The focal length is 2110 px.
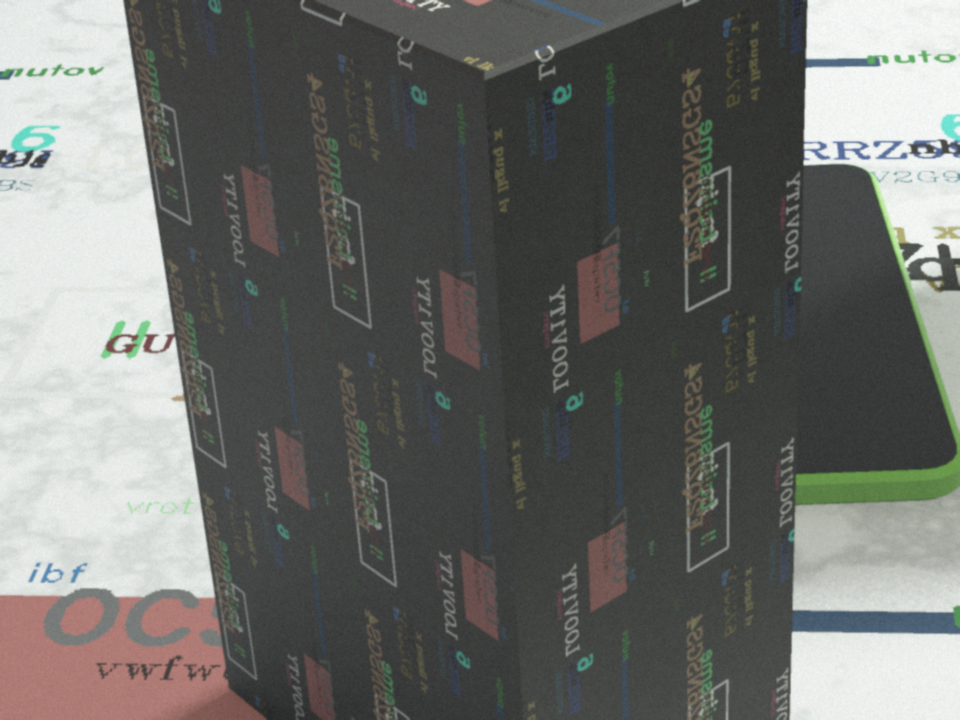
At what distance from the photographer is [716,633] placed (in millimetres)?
365

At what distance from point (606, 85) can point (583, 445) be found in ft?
0.190

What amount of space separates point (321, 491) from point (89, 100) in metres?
0.354

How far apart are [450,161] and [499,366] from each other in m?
0.031

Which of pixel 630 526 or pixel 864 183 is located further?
pixel 864 183

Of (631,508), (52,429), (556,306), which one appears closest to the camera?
(556,306)

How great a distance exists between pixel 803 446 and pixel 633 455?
15.2cm

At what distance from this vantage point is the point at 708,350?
0.334 meters

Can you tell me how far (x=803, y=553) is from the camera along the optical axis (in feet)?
1.492

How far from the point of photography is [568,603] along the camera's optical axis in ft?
1.096

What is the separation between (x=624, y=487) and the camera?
33.3cm

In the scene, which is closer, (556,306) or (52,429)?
(556,306)

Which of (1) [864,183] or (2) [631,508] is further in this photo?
(1) [864,183]

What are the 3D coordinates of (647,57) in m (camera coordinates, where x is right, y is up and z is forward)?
(0.024, 0.043, 0.299)

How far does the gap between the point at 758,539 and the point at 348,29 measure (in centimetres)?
12.0

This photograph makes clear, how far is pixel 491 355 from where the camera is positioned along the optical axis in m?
0.304

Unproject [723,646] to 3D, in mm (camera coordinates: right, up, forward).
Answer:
(43, -50, 368)

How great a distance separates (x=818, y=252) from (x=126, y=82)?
0.847ft

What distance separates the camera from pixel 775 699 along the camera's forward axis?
1.265ft

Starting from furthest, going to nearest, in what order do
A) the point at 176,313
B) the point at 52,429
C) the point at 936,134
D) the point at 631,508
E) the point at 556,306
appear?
the point at 936,134 → the point at 52,429 → the point at 176,313 → the point at 631,508 → the point at 556,306

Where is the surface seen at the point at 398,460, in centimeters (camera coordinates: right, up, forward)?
(-1.3, -1.6, 33.7)

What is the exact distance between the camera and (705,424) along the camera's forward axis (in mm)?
341

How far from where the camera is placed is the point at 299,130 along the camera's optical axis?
32.2 cm
